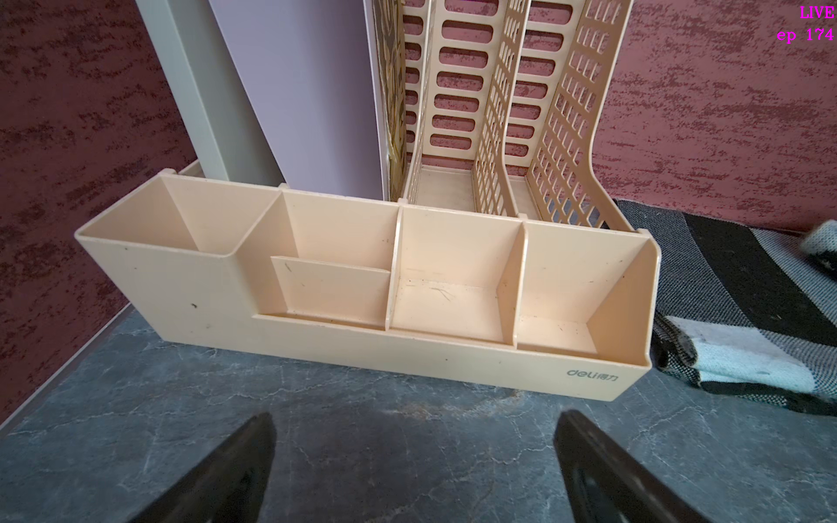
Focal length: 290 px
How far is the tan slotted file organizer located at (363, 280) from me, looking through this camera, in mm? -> About 193 mm.
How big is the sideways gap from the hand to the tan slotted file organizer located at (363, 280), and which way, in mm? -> About 35 mm to the left, I think.
